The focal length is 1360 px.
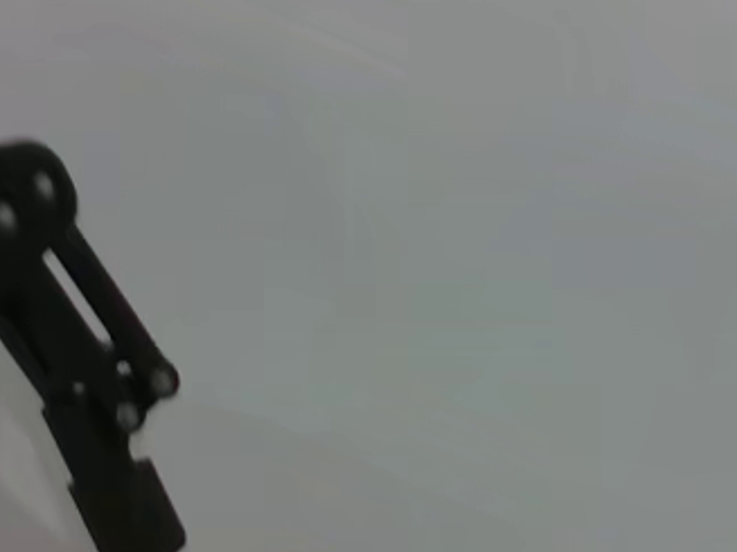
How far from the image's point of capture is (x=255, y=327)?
345 mm

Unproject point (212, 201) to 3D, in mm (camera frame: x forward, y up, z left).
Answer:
(358, 20, 41)

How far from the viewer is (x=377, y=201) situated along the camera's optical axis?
1.273 feet

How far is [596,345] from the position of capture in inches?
15.93

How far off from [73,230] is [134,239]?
10.4 cm

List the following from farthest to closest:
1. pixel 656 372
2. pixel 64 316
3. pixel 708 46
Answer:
pixel 708 46, pixel 656 372, pixel 64 316

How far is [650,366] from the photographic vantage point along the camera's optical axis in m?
0.412

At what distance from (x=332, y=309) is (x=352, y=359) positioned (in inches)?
0.58

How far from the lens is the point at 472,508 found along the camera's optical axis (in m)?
0.351

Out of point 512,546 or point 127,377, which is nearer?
point 127,377

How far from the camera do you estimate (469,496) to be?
353mm

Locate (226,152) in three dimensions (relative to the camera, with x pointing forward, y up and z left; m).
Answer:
(0.369, 0.034, 0.038)

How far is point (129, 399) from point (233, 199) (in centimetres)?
13.0

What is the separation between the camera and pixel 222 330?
1.111ft

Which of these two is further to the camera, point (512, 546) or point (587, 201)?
point (587, 201)

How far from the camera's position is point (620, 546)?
371mm

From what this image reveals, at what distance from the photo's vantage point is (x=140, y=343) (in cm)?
24.0

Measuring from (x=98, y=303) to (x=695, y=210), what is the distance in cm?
27.1

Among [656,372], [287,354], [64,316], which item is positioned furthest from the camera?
[656,372]

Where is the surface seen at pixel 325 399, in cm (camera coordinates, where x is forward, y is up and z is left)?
(34.5, -3.1, 1.1)

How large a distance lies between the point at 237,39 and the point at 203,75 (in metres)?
0.020

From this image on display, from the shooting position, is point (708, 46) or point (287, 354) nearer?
point (287, 354)

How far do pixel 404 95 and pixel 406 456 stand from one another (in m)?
0.120
